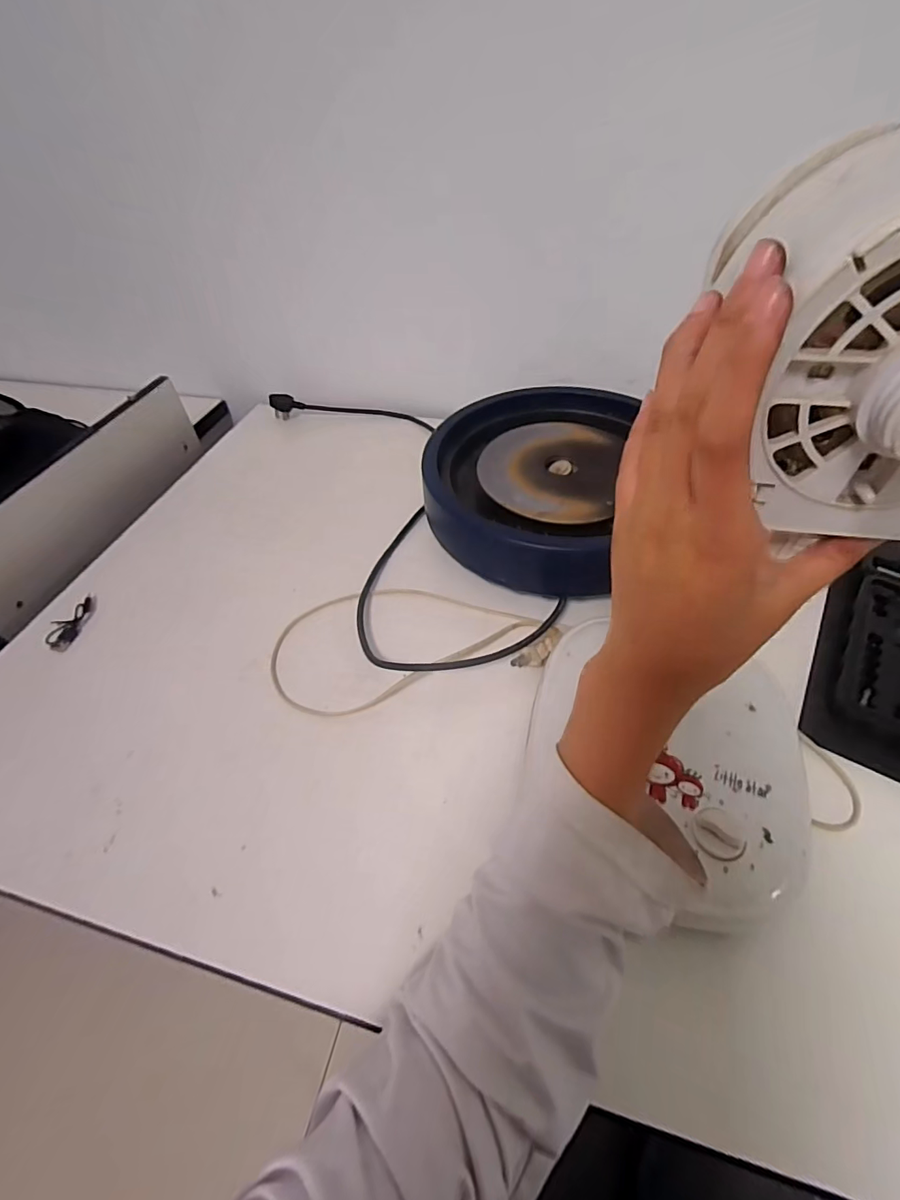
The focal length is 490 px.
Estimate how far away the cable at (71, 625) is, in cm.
50.5
